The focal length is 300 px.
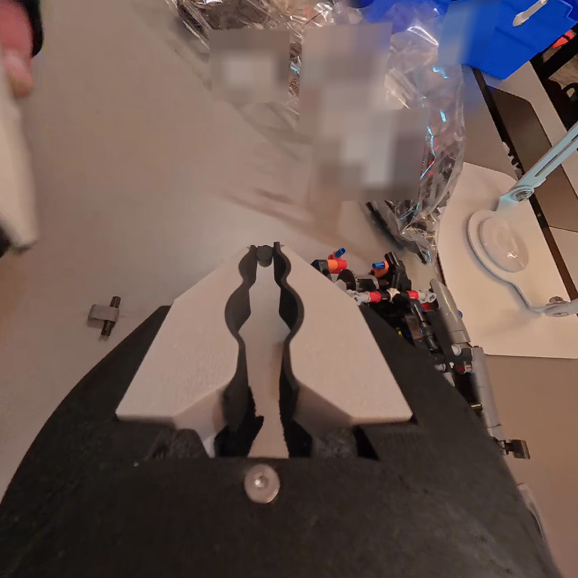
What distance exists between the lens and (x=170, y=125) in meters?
0.237

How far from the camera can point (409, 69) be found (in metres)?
0.231

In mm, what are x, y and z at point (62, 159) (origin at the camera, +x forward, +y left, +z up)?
(193, 161, 92)

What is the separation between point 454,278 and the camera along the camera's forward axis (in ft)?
0.969

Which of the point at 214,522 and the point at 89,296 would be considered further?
the point at 89,296

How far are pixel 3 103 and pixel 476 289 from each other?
0.344m

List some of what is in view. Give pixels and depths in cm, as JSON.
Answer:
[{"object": "small dark pin", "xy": [264, 255], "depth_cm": 14.5}, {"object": "black pin", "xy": [106, 314], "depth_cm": 16.8}]

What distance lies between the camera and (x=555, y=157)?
0.312 metres

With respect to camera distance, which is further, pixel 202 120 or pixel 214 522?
pixel 202 120

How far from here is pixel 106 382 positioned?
2.65 inches

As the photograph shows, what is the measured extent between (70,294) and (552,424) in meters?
0.388

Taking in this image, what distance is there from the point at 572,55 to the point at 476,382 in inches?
101.41

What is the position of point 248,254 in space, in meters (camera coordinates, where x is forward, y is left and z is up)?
(0.122, 0.018, 0.015)

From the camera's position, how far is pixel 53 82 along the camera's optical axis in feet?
0.684

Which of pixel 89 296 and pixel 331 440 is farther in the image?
pixel 89 296

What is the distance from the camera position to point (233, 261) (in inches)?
4.56

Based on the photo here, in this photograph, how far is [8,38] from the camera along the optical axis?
0.307 ft

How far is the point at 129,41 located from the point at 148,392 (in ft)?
1.080
